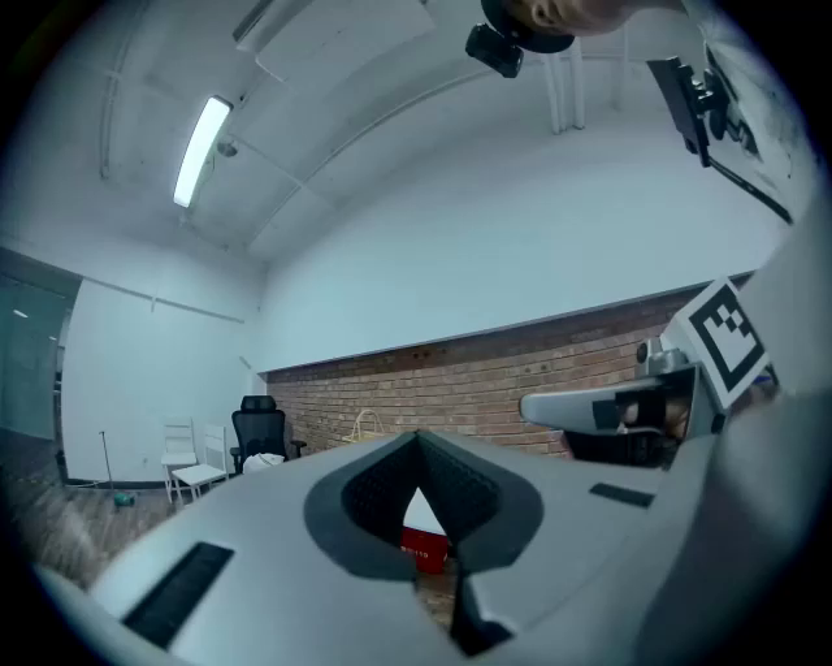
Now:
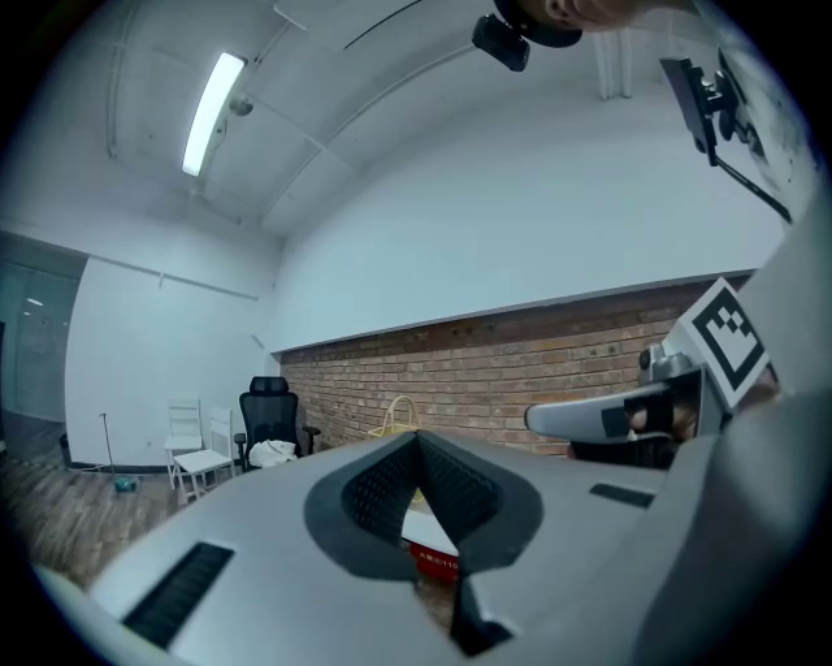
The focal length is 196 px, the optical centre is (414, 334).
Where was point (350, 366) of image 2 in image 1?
[331, 385]
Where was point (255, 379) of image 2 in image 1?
[245, 398]
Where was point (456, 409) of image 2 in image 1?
[419, 419]
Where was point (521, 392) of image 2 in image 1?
[469, 404]
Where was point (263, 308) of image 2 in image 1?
[249, 331]
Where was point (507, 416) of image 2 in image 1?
[458, 424]
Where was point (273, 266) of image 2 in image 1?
[259, 290]
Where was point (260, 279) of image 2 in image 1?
[246, 302]
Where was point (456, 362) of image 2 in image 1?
[417, 380]
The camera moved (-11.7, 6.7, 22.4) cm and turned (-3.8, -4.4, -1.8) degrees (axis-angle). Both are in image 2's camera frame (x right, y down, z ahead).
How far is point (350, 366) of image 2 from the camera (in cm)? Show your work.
In image 1: (331, 385)
Lens distortion: small
With the camera's turn undone = (331, 385) rotated by (3.8, 4.4, 1.8) degrees = (348, 368)
Shift in x = 348 − 350 = -2 px, too small to triangulate
Estimated depth ≈ 145.3 cm
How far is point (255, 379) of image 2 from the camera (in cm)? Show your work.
In image 1: (245, 398)
Lens distortion: too large to triangulate
Estimated depth ≈ 143.4 cm
